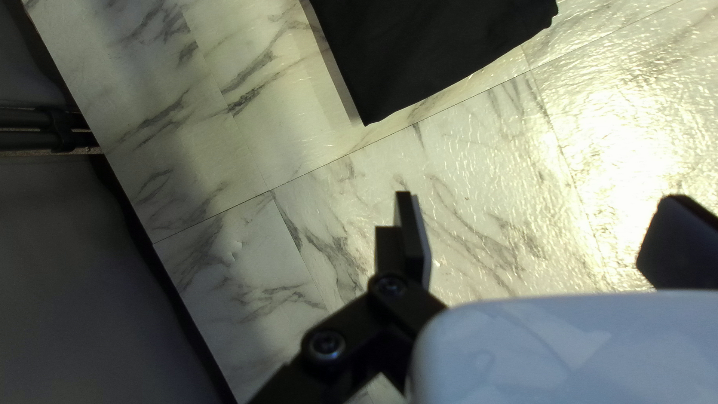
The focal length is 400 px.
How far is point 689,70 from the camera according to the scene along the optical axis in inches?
16.20

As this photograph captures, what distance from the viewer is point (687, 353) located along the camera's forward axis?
0.071 metres

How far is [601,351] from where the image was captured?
0.234 ft

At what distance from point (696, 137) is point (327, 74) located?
386mm

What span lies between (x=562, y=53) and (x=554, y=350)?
42.8 centimetres

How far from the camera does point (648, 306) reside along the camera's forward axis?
0.263 ft

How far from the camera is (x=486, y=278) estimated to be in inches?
18.10

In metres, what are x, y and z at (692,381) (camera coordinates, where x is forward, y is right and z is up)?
(0.066, 0.053, -0.027)

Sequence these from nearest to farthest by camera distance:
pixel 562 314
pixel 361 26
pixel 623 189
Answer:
pixel 562 314 → pixel 361 26 → pixel 623 189

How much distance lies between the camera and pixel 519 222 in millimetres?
448

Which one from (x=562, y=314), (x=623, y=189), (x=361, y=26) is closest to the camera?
(x=562, y=314)

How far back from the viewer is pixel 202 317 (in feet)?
1.596

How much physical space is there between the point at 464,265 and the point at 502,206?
7.6 cm

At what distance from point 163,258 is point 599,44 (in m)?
0.525

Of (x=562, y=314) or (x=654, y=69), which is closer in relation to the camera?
(x=562, y=314)

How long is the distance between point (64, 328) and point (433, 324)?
414 mm

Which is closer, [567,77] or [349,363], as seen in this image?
[349,363]

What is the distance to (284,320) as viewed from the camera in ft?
1.579

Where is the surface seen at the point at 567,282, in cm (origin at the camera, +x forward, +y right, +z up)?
(45.5, 22.8, -7.7)

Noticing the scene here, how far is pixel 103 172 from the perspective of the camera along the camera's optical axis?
18.63 inches

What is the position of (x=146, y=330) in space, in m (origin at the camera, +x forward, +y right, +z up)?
(0.456, -0.239, -0.130)

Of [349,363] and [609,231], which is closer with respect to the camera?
[349,363]

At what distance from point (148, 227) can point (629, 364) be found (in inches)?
19.64
